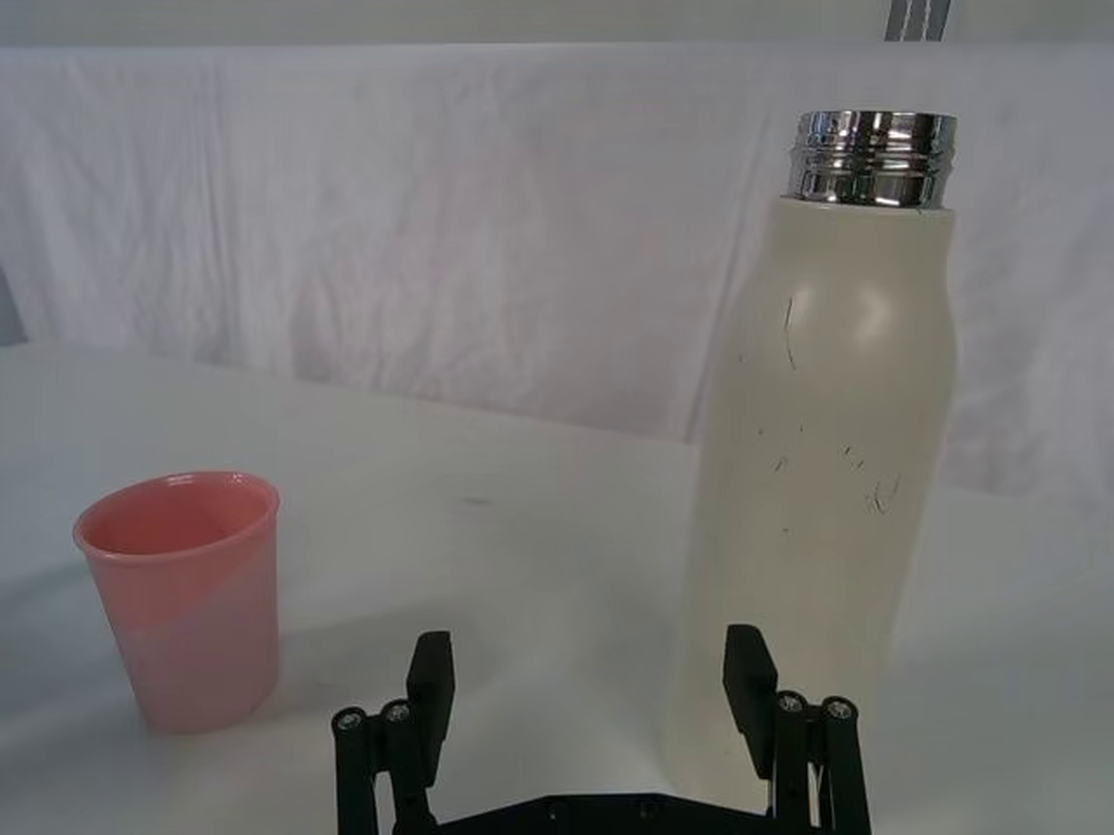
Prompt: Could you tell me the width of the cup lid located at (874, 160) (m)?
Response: 0.022 meters.

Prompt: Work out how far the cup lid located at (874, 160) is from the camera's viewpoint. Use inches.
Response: 6.5 inches.

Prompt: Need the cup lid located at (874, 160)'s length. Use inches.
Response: 1.5 inches.

